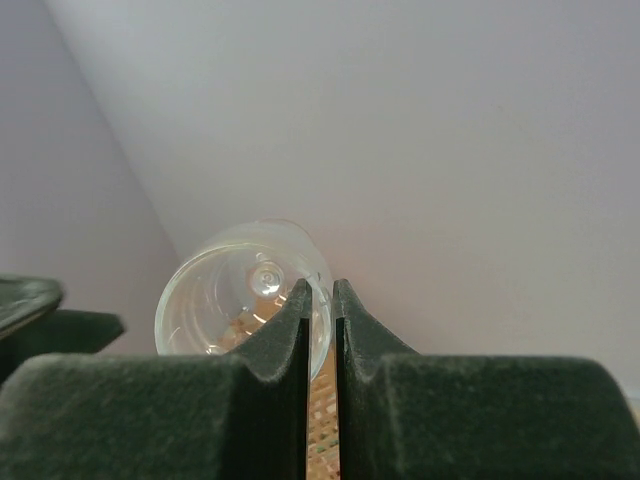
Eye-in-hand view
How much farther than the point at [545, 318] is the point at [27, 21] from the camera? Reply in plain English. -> It's 135 millimeters deeper.
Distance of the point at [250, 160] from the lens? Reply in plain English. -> Maybe 697 millimeters.
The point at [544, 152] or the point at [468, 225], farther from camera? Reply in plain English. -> I'd go with the point at [468, 225].
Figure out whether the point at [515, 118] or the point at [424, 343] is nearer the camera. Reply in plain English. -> The point at [515, 118] is closer.
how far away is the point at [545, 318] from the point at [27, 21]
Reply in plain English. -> Close to 1019 millimeters.
